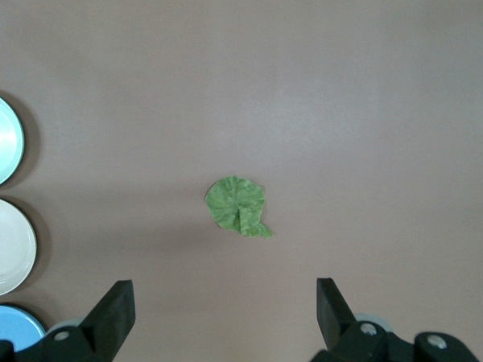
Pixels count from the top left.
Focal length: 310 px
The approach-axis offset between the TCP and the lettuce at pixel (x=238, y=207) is 17.2 in.
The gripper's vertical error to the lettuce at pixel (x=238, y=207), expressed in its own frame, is 2.5 in down.
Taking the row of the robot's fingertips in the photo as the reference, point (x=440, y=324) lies below it.
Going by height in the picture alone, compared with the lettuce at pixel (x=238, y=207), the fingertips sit lower.
